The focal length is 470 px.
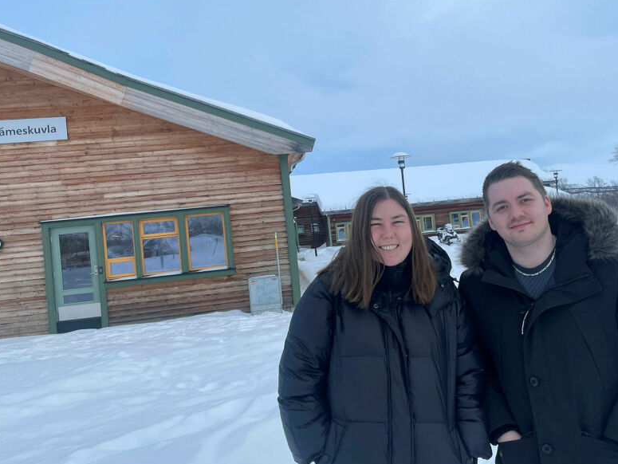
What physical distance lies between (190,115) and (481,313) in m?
7.60

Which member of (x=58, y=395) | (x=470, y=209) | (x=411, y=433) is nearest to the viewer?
(x=411, y=433)

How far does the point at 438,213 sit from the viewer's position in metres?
28.8

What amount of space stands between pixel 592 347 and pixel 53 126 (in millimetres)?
9333

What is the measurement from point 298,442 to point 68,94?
885 cm

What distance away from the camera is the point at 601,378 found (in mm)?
1780

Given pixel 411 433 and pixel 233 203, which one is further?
pixel 233 203

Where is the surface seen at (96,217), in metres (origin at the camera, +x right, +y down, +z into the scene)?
(-3.94, -0.28, 8.75)

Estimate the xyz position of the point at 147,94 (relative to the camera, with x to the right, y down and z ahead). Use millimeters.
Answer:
(-2887, -2471, 8398)

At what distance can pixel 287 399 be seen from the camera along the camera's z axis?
1884 mm

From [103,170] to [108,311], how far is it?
2642mm

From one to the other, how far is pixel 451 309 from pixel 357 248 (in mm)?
472

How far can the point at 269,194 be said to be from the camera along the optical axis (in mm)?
9102

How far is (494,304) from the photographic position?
1.99 meters

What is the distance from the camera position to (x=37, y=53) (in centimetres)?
814

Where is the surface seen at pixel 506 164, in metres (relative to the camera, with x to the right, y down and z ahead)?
(0.88, -0.30, 2.04)

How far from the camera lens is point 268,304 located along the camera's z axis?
895 centimetres

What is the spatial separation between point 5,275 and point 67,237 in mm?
1281

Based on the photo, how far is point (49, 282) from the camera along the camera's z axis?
876 centimetres

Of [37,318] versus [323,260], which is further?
[323,260]

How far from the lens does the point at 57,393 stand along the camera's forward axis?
488 centimetres

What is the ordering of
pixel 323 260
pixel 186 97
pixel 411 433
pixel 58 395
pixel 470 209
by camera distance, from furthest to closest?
pixel 470 209 → pixel 323 260 → pixel 186 97 → pixel 58 395 → pixel 411 433

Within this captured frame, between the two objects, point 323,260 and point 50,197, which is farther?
point 323,260
